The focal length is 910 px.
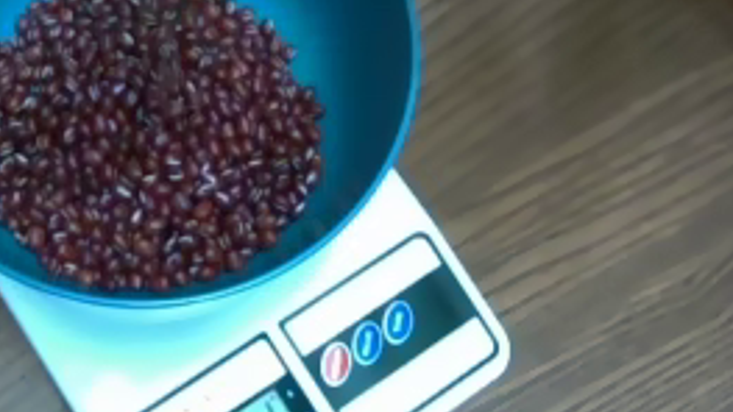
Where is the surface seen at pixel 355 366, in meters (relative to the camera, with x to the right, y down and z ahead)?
(-0.005, 0.059, 0.338)

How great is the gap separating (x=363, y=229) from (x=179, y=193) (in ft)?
0.26

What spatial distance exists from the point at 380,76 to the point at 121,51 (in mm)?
94

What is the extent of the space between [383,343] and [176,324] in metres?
0.08

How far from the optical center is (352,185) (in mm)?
295

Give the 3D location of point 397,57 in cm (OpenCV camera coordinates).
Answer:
(0.8, -4.7, 29.5)

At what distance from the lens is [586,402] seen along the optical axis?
375 mm

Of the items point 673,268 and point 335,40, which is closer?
point 335,40

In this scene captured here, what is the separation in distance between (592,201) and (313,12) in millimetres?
148

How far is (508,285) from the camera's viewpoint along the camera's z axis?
0.38 m

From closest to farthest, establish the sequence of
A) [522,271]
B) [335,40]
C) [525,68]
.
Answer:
[335,40]
[522,271]
[525,68]

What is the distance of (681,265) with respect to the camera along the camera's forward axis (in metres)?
0.40

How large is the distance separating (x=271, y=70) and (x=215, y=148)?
0.04 m

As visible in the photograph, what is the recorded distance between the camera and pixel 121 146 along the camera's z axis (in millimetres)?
304

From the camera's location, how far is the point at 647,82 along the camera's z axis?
42.8cm

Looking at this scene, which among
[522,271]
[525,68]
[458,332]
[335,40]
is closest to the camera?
[335,40]

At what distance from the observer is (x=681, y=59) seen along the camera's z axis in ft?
1.43

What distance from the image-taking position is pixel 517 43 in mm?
420

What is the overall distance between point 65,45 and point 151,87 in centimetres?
3.7

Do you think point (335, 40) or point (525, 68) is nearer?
point (335, 40)

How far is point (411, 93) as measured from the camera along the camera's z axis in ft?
0.92

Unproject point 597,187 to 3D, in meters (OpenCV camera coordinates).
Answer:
(0.094, -0.007, 0.406)
